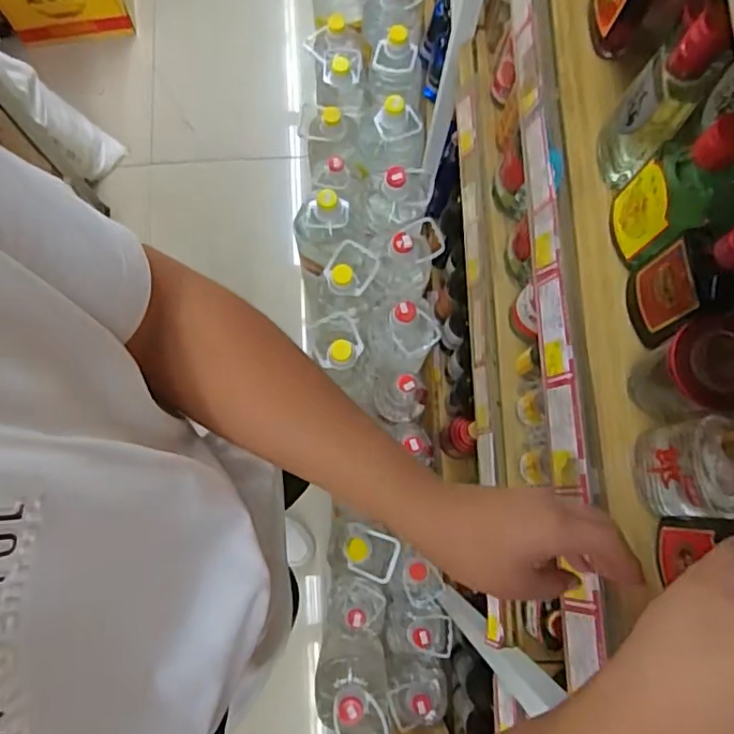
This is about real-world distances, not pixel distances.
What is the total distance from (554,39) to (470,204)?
0.32 metres

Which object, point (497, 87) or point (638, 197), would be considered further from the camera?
point (497, 87)

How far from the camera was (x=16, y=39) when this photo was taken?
1660 mm

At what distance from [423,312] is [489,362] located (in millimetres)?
433

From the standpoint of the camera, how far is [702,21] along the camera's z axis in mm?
398

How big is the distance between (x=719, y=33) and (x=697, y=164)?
0.08 m

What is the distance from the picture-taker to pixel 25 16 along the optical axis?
61.96 inches

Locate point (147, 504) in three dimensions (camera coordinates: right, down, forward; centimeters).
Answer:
(-11.4, 7.1, 30.3)

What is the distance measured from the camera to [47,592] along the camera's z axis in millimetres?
245

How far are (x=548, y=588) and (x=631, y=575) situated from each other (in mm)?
59

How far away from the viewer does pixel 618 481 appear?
50.0 centimetres

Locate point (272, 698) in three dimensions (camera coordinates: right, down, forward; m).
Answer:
(-0.197, 0.690, 1.227)

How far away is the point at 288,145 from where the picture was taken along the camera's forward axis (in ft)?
5.42

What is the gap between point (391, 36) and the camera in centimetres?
131.9

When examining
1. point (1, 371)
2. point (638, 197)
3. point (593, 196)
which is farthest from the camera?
point (593, 196)

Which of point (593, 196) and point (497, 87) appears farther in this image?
point (497, 87)

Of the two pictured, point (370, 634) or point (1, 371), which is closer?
point (1, 371)

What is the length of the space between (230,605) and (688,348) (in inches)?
13.68

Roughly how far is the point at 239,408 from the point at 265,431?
0.077ft

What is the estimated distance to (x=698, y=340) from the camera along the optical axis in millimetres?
422

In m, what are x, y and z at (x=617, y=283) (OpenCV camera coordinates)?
(0.220, -0.074, 0.540)

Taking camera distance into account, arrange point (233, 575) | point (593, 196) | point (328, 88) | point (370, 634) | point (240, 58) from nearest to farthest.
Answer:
point (233, 575) → point (593, 196) → point (370, 634) → point (328, 88) → point (240, 58)

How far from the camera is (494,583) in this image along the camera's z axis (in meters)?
0.40
